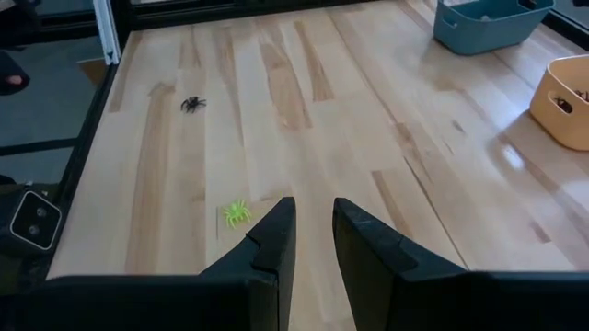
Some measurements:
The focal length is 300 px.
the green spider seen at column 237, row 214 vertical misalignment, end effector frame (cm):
down: 9.5
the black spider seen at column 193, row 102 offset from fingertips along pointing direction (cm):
32.0
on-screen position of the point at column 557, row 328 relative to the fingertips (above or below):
below
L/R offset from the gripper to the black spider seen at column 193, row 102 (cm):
left: 14.7
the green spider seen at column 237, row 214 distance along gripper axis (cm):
16.3
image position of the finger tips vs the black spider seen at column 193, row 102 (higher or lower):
lower
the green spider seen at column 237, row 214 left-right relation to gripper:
left
